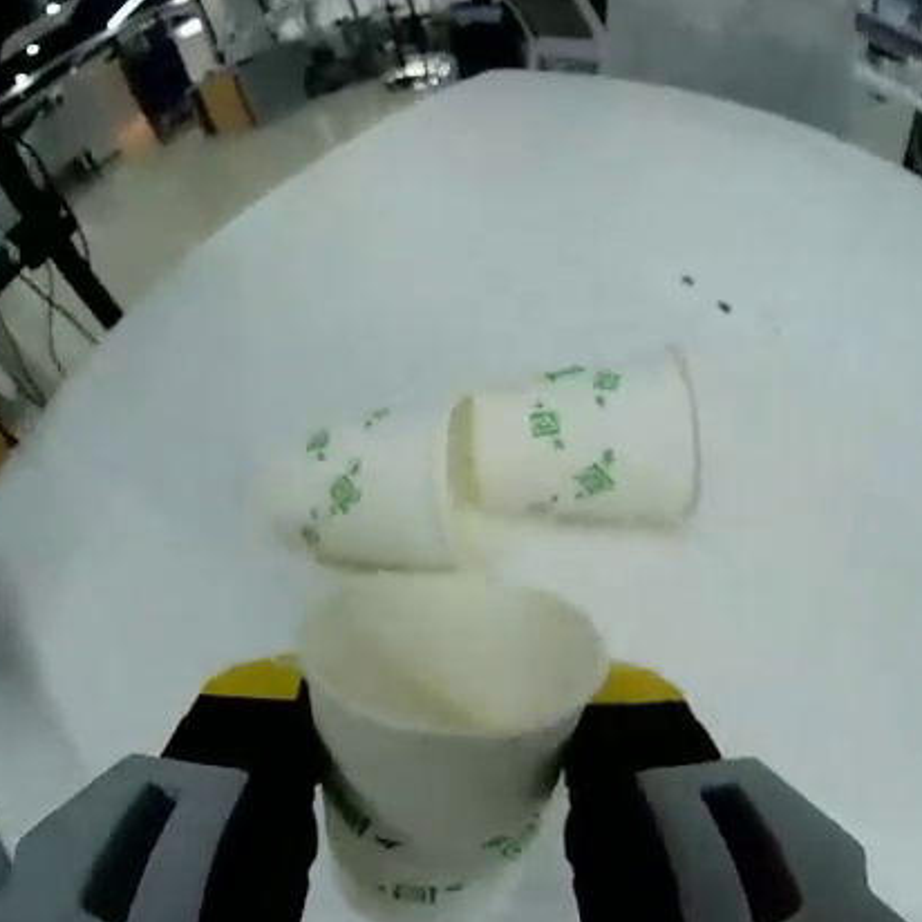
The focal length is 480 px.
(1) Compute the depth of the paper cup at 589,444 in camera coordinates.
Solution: Around 16.1 cm
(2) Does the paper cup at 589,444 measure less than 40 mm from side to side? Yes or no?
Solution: No
